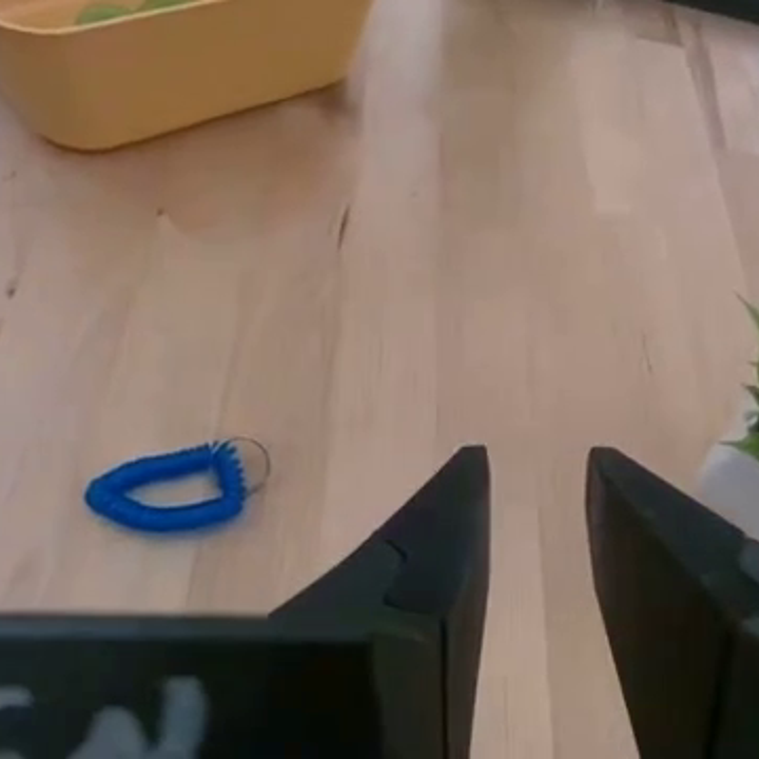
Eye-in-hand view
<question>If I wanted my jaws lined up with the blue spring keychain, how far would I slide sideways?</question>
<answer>113 millimeters left.</answer>
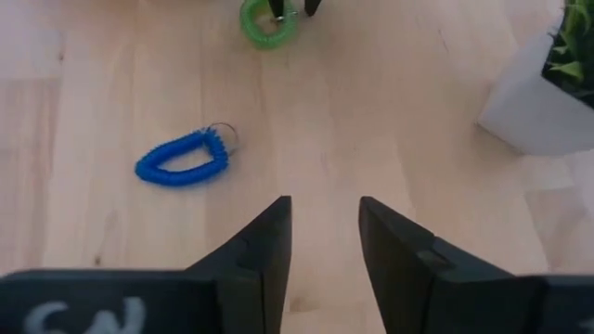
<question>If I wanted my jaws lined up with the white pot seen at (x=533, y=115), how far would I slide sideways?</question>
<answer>145 millimeters right.</answer>
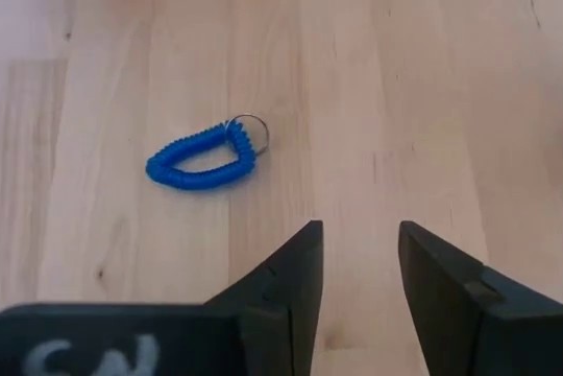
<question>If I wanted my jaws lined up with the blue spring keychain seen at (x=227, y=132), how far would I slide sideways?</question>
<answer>66 millimeters left.</answer>
